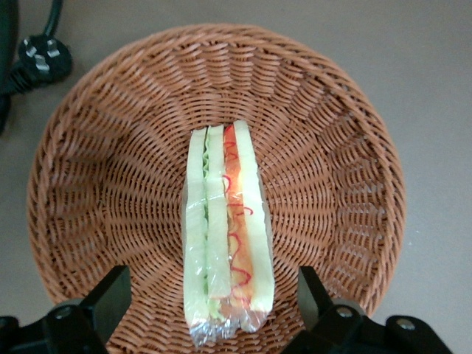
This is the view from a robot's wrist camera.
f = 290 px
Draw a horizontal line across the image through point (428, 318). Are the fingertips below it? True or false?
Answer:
false
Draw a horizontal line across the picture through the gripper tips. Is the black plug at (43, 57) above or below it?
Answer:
above
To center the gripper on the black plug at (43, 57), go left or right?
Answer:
left
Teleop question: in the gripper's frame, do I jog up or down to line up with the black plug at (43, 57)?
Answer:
up
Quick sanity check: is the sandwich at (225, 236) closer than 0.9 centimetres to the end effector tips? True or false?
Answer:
false
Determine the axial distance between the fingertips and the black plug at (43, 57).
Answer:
~3.8 inches
